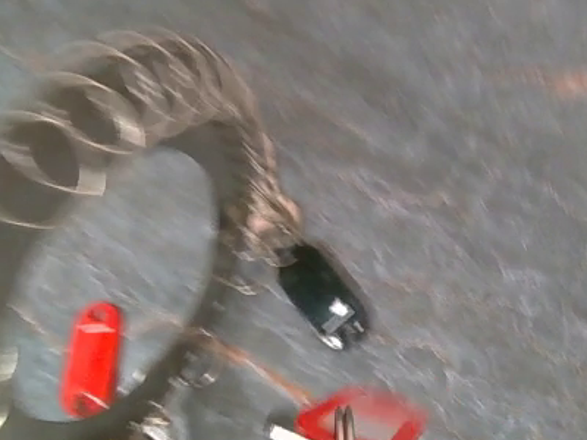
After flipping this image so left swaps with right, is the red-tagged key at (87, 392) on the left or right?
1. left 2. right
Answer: 2.
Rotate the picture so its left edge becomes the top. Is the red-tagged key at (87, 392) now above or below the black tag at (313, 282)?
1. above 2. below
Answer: 1.
